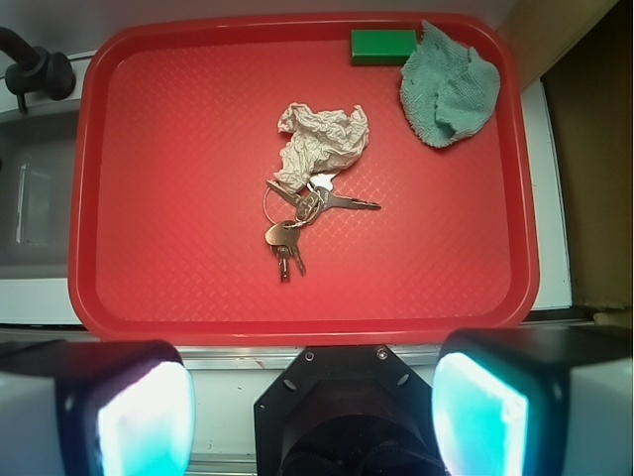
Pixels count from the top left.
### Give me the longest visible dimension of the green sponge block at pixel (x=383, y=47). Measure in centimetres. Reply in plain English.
Lengthwise, the green sponge block at pixel (x=383, y=47) comes in at around 6.1 centimetres.

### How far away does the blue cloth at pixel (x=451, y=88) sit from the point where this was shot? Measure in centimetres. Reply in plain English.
The estimated depth of the blue cloth at pixel (x=451, y=88) from the camera is 29.1 centimetres.

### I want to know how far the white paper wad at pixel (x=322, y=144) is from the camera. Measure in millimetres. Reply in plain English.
From the lens, the white paper wad at pixel (x=322, y=144) is about 275 millimetres away.

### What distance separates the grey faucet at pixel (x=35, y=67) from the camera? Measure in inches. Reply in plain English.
The distance between the lens and the grey faucet at pixel (x=35, y=67) is 11.2 inches.

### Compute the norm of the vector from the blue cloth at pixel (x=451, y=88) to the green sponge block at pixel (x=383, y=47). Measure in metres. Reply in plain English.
Measured in 3D, the distance from the blue cloth at pixel (x=451, y=88) to the green sponge block at pixel (x=383, y=47) is 0.074 metres.

